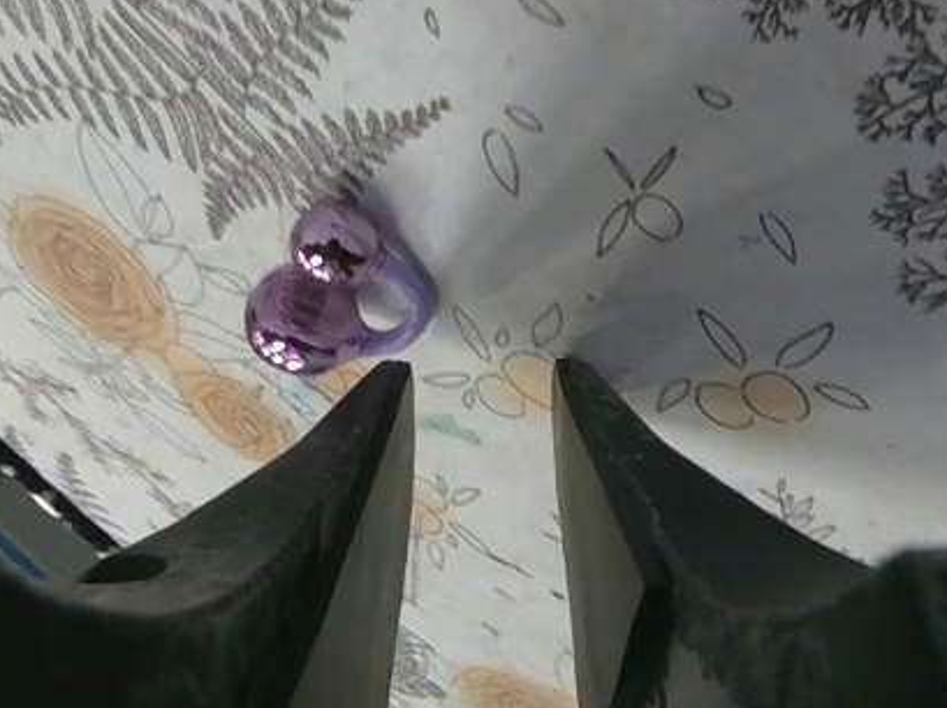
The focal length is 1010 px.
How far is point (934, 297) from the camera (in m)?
0.113
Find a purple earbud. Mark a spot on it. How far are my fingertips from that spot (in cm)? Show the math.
Where the fingertips would meet: pixel (483, 382), depth ~ 14.9 cm
Purple earbud: pixel (311, 334), depth ~ 15.2 cm
Ahead = object depth - fingertip depth = 15.2 - 14.9 = 0.3 cm
Right of the fingertips ~ -2.6 cm
Down from the fingertips ~ -0.7 cm
Straight-line distance = sqrt(ahead**2 + right**2 + down**2) = sqrt(0.3**2 + (-2.6)**2 + (-0.7)**2) = 2.7 cm
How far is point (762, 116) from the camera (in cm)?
10.8
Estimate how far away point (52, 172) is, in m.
0.179
